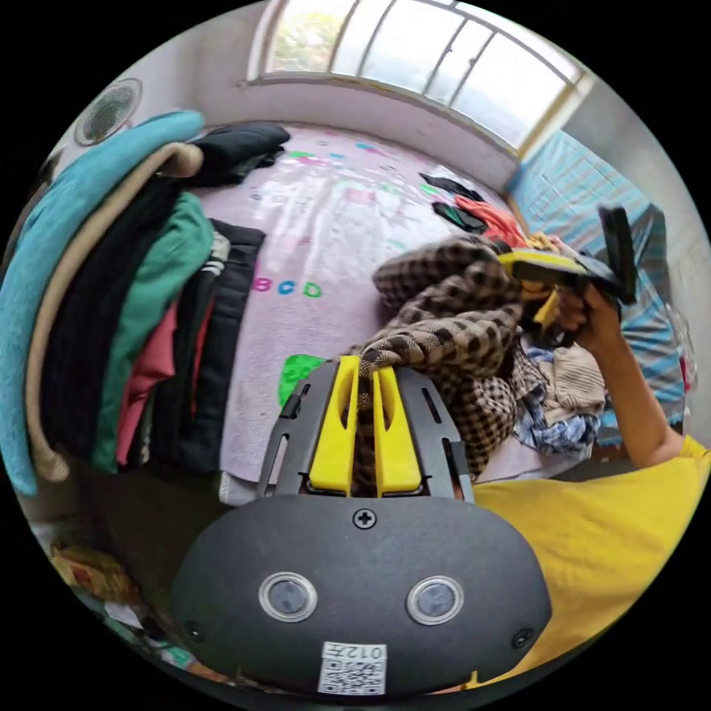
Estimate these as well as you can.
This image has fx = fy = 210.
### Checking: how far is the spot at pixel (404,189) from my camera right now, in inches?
Around 29.6 inches.

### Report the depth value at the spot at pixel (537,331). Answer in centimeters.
Maybe 59.5 centimeters.

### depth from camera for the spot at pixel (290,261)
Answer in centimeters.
About 45.1 centimeters from the camera.

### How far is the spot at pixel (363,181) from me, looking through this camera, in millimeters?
I'd estimate 686 millimeters.

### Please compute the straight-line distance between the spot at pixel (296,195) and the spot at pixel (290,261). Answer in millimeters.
~344 millimeters

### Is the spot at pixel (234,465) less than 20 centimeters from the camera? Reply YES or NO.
NO

